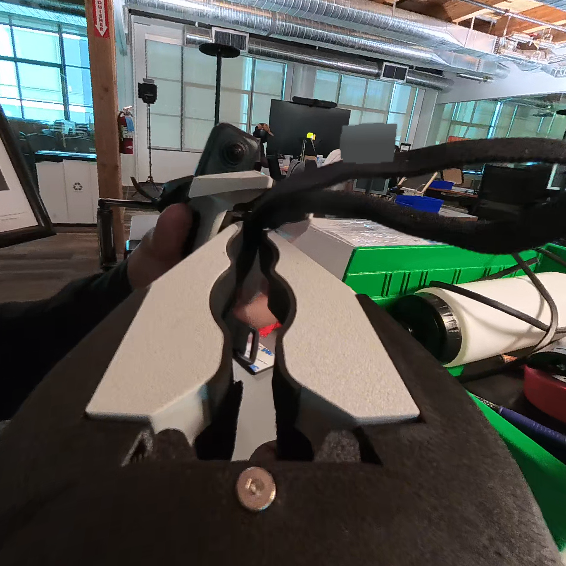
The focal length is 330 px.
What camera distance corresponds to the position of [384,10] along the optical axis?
434.8cm

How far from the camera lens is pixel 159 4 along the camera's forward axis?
3.863 meters

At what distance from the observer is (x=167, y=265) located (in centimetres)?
21.9

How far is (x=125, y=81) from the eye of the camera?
438.2cm

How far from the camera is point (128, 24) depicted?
14.632ft

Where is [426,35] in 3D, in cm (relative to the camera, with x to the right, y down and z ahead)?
(204.9, -360.2, 477.7)

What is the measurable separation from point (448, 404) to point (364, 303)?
32mm

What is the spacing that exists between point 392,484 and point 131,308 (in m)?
0.070

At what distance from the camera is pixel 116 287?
26.8cm

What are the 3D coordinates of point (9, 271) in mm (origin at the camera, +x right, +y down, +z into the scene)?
(-2065, -87, 2336)

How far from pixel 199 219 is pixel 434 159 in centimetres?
13.5

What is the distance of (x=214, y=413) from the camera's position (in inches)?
2.95

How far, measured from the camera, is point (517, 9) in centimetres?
437.9

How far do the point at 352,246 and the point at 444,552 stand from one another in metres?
0.668

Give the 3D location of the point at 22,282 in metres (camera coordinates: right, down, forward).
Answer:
(-1.841, -0.003, 2.197)

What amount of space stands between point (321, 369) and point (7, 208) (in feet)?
2.147

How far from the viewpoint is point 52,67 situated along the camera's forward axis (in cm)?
378.6
